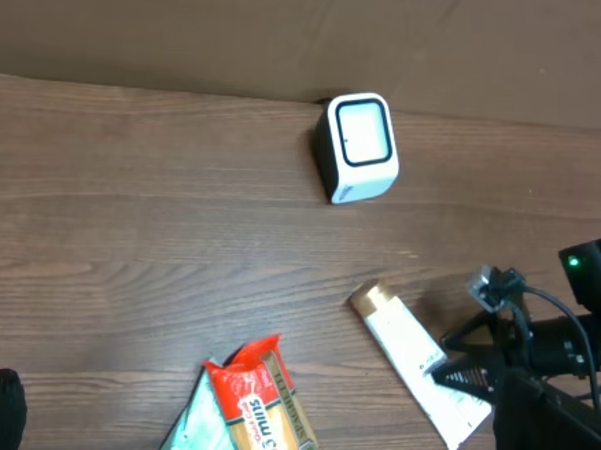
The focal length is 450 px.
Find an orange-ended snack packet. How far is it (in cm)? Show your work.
Position in the image: (270, 430)
Edges: (230, 434), (301, 408)
Apparent size = sqrt((301 - 230)^2 + (434 - 408)^2) = 76 px
Actual size: about 8.2 cm
Depth = focal length * actual size / apparent size = 450 * 8.2 / 76 = 48.6 cm
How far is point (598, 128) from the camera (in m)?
0.774
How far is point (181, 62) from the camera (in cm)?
58.9
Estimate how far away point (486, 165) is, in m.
0.699
